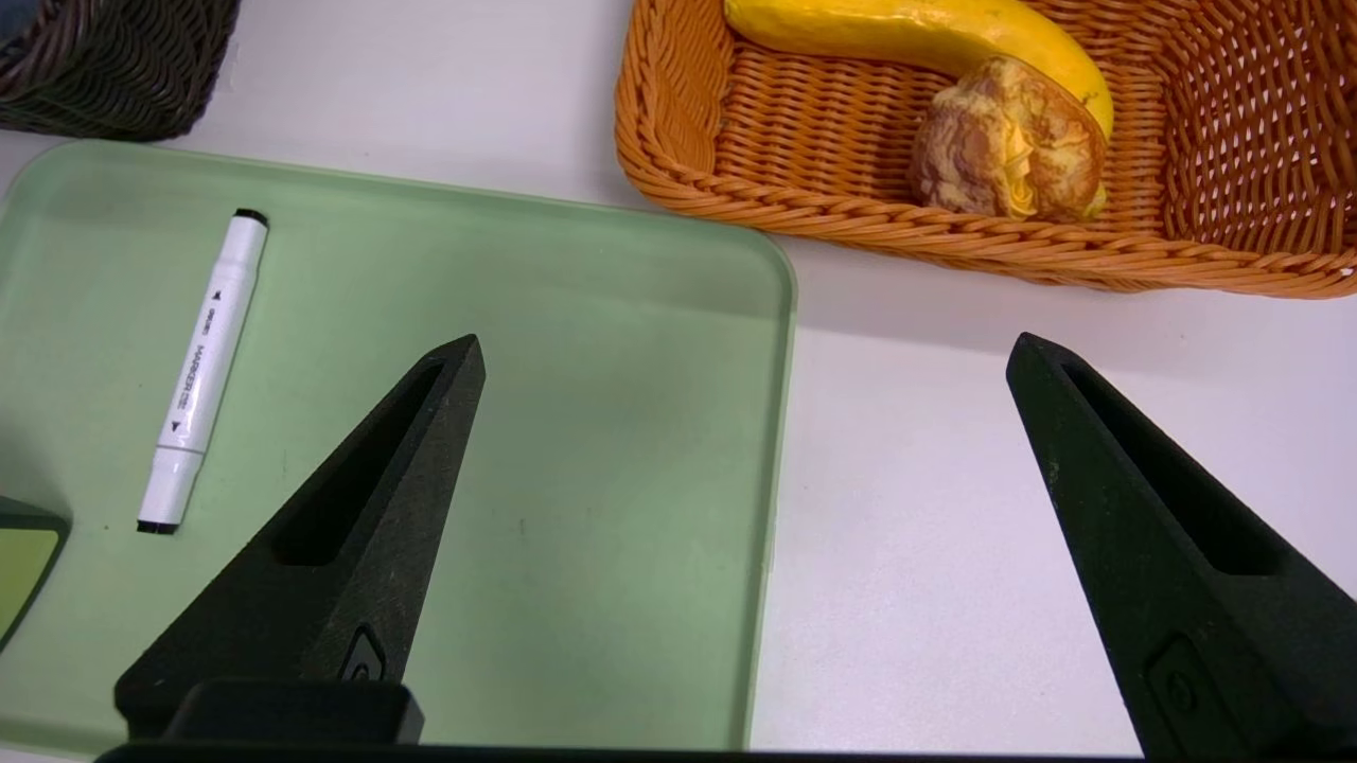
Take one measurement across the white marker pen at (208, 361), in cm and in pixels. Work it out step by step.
True size ~ 15.1 cm
Opposite edges: (154, 531), (256, 212)
Size in pixels = sqrt((256 - 154)**2 + (531 - 212)**2) = 335 px
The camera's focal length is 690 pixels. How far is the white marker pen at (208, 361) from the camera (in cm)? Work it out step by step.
Depth = focal length * true size / size in pixels = 690 * 15.1 / 335 = 31.1 cm
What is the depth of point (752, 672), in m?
0.290
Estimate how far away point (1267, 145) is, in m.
0.296
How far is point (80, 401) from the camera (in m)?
0.316
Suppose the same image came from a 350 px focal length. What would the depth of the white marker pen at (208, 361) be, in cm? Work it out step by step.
Depth = focal length * true size / size in pixels = 350 * 15.1 / 335 = 15.8 cm
